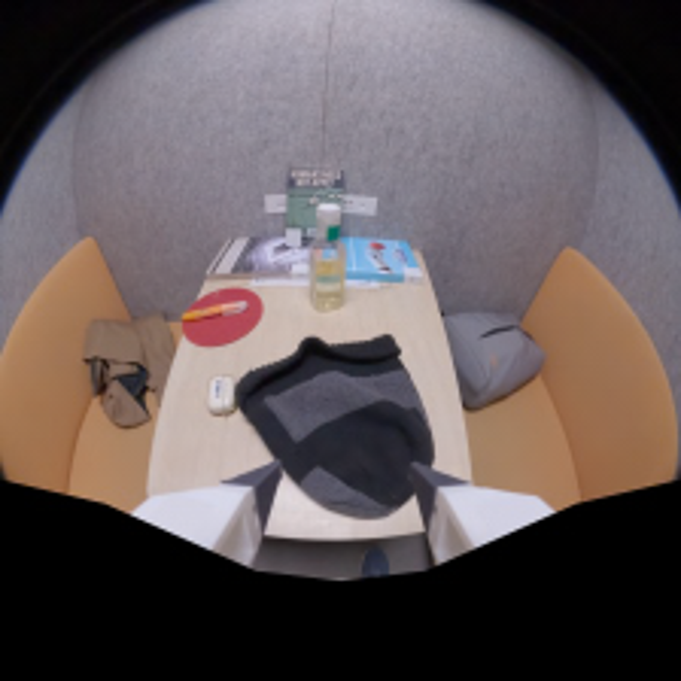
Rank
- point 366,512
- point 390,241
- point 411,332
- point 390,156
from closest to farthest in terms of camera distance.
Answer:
point 366,512 < point 411,332 < point 390,156 < point 390,241

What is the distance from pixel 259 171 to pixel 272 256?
9.29 inches

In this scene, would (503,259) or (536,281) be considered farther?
(536,281)

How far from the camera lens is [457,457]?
318mm

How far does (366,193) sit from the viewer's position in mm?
608

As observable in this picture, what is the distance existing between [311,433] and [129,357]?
69.8cm

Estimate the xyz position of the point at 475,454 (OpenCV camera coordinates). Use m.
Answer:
(0.359, 0.299, 0.596)

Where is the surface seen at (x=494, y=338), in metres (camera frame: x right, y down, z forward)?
(0.432, -0.010, 0.661)

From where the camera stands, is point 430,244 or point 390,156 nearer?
point 390,156

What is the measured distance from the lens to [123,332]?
0.658 meters

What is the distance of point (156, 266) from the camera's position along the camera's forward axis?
2.381 ft

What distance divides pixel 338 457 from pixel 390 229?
61.9 centimetres

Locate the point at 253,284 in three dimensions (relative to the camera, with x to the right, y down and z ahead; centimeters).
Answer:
(-19.6, -13.1, 56.9)

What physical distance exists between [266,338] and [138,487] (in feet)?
1.842

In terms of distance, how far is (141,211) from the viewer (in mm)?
568

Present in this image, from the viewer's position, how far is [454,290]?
839 mm

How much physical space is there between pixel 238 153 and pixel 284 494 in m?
0.722

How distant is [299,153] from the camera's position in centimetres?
52.3

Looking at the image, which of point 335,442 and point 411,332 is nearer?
point 335,442

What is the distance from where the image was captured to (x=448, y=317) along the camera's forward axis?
74.0 cm

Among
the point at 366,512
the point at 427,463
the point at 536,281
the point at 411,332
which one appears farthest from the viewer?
the point at 536,281

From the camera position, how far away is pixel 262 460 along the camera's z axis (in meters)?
0.307

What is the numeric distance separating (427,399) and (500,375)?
382 mm
